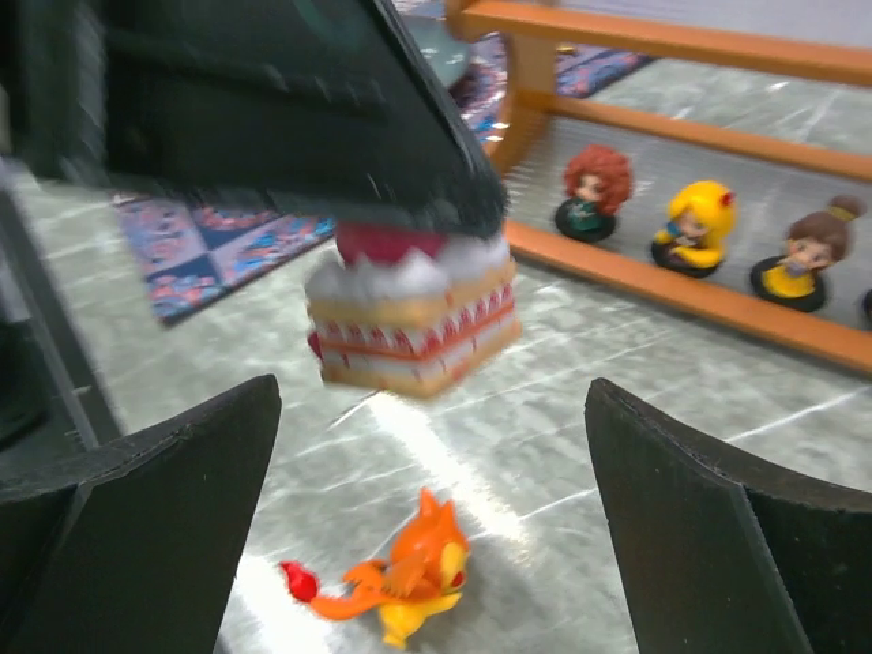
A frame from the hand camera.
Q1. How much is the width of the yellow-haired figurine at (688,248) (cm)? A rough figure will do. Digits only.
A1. 4

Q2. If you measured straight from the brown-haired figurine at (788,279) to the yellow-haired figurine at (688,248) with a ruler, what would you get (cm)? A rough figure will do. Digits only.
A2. 6

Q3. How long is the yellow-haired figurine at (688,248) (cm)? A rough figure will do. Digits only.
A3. 6

